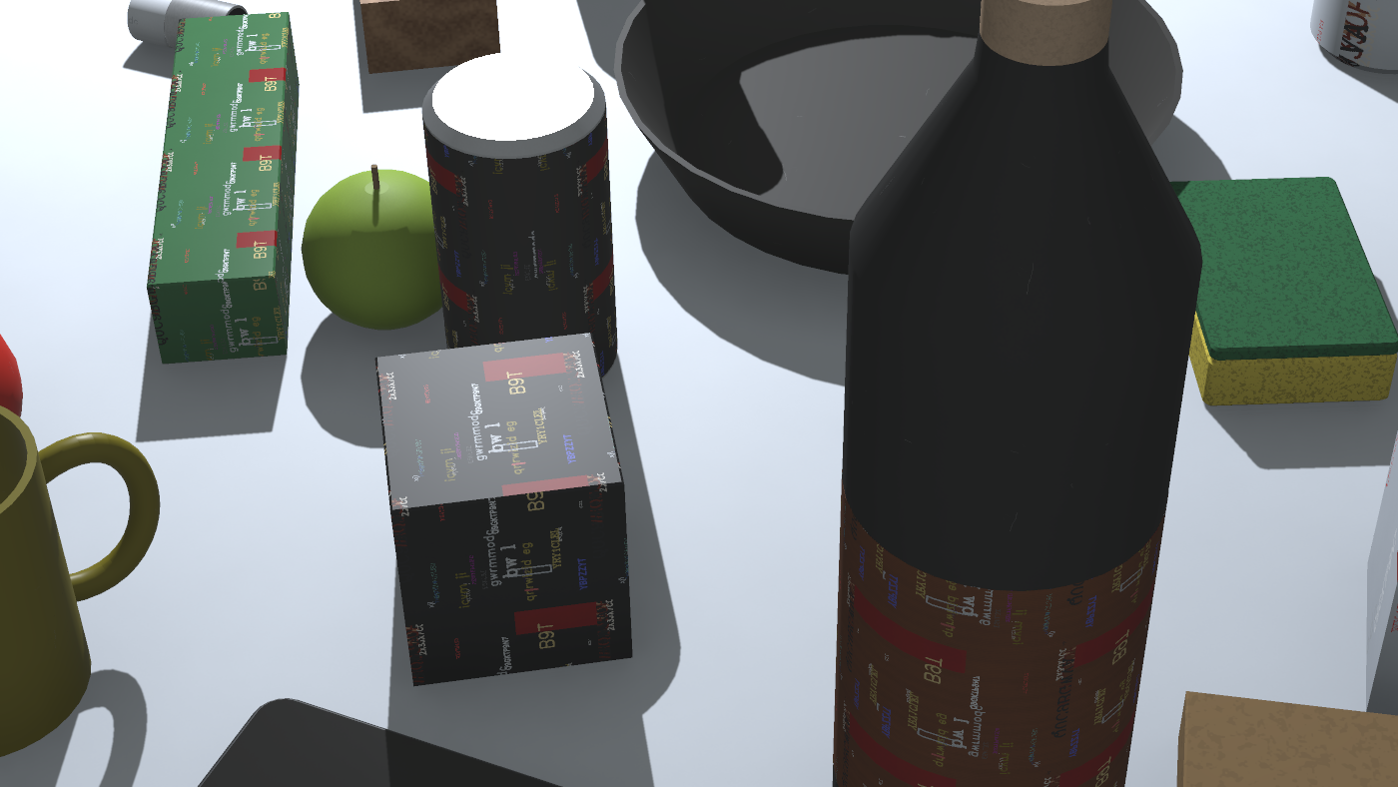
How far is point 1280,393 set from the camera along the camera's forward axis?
906 mm

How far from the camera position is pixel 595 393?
0.80 meters

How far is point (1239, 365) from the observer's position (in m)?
0.90

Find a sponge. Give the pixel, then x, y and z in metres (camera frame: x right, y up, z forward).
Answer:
(1284,296), at (0.223, 0.037, 0.915)

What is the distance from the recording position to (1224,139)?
1048 millimetres

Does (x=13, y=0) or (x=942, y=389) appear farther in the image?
(x=13, y=0)

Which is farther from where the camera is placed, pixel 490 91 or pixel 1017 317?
pixel 490 91

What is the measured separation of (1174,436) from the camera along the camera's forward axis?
62.1 cm

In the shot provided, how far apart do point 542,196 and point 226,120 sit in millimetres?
210

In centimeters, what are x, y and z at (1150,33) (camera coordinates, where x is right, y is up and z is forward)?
(19.5, 15.6, 104.0)

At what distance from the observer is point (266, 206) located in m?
0.95

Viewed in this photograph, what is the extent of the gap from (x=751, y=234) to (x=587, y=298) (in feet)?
0.37

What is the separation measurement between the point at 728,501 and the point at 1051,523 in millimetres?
282

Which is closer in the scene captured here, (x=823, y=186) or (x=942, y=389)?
(x=942, y=389)

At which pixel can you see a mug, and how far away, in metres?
(43, 580), 0.765 metres

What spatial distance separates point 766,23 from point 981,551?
53.7cm

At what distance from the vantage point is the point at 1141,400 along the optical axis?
58.9 centimetres

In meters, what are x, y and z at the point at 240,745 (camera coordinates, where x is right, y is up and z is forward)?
(-0.148, -0.114, 0.777)

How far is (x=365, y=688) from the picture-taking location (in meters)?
0.81
